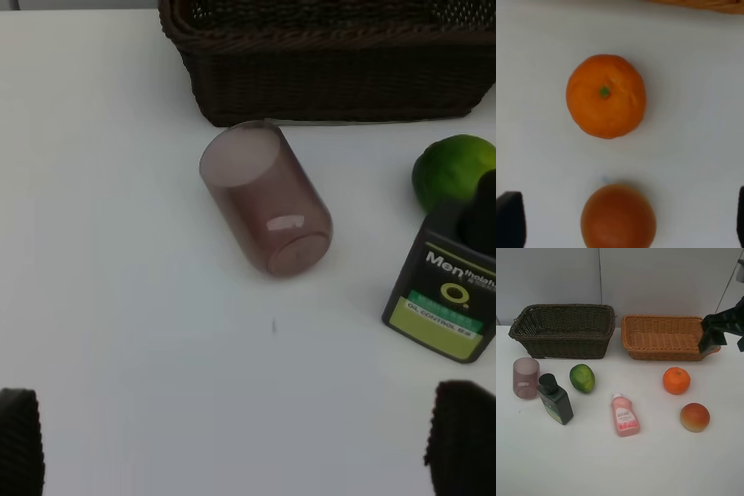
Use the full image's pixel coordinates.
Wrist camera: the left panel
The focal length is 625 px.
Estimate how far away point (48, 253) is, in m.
0.45
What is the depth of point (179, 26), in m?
0.45
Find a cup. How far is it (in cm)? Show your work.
Location: (267, 213)
Endpoints: (227, 130), (309, 269)
Span in pixels = sqrt((309 - 227)^2 + (269 - 130)^2) = 161 px
Real span ≈ 11.3 cm
Distance from the camera = focal length * real span / span in pixels = 625 * 11.3 / 161 = 43.9 cm
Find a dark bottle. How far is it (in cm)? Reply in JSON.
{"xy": [465, 284], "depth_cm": 34.4}
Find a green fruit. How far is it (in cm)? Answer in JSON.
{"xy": [454, 164], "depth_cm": 44.2}
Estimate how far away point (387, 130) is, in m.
0.53
